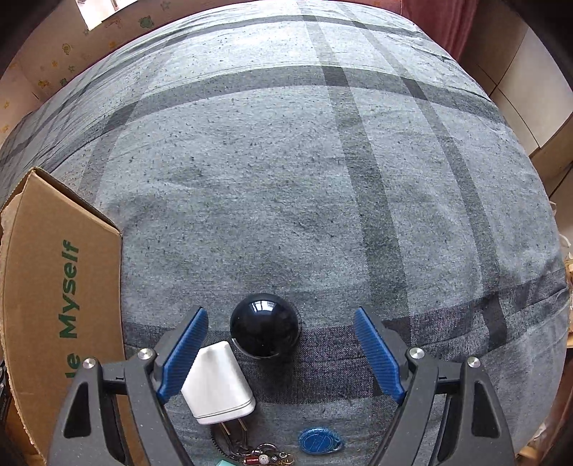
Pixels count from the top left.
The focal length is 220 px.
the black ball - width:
1.4 inches
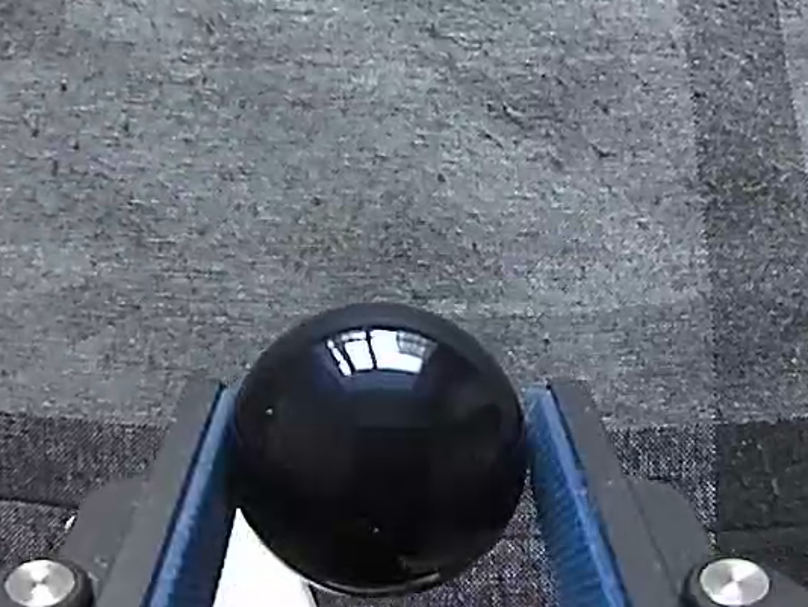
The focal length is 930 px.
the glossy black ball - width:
1.4 inches
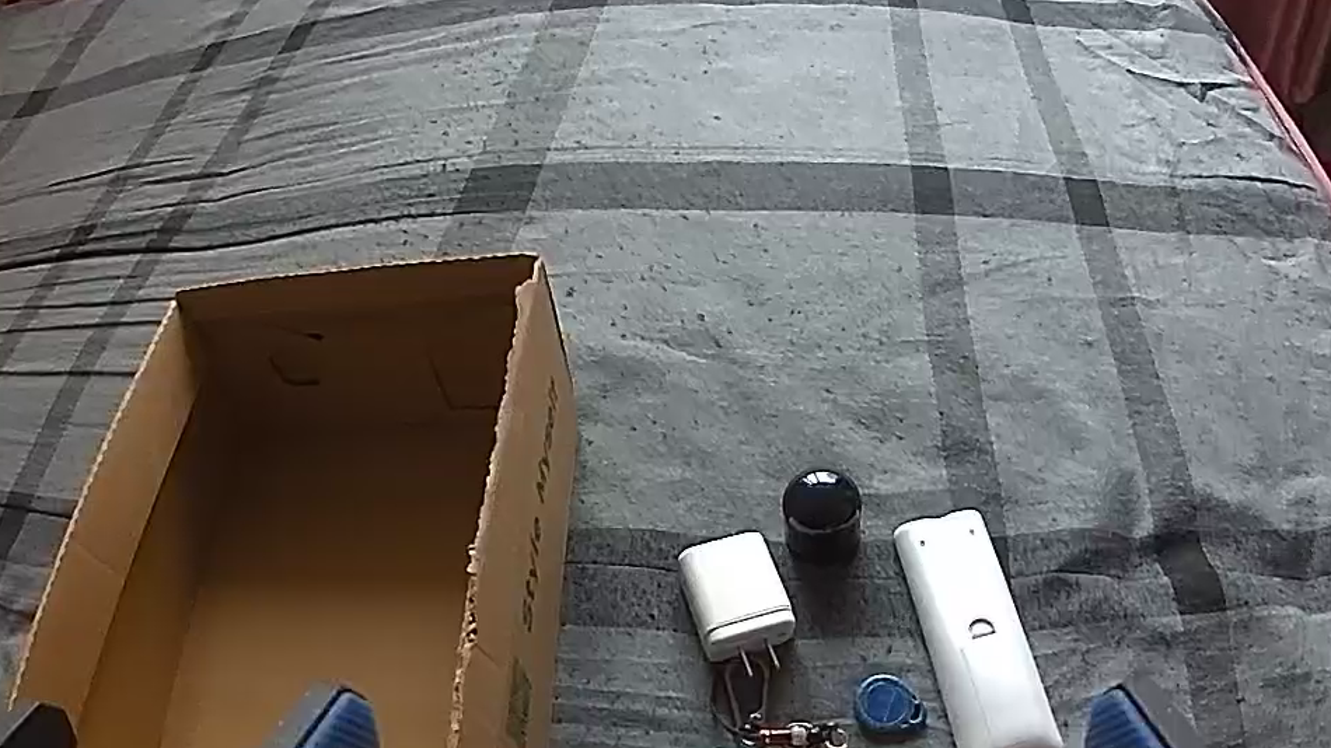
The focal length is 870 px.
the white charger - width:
1.7 inches
